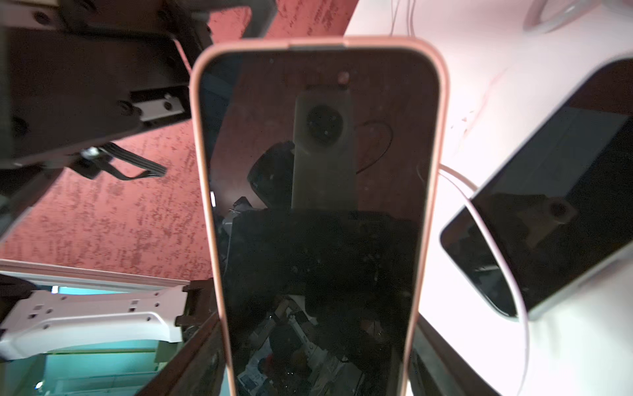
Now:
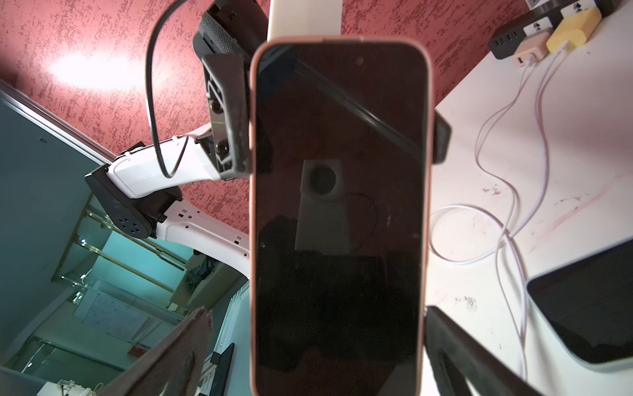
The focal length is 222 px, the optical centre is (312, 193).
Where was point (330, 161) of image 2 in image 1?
moved
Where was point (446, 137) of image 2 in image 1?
moved
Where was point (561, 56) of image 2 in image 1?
out of view
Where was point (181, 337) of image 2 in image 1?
on the gripper
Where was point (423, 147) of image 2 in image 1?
moved
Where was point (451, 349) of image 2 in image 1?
on the gripper
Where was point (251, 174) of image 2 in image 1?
moved
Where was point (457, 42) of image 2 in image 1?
out of view
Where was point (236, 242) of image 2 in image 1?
[134, 307]
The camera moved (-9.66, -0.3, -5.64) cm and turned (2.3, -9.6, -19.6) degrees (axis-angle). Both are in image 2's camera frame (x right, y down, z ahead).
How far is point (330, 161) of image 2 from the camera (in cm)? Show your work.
Match in image 1: it moved, so can't triangulate
Depth ~ 8.8 cm
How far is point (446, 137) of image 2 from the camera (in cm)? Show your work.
Match in image 1: it moved, so can't triangulate
Depth ~ 8.7 cm
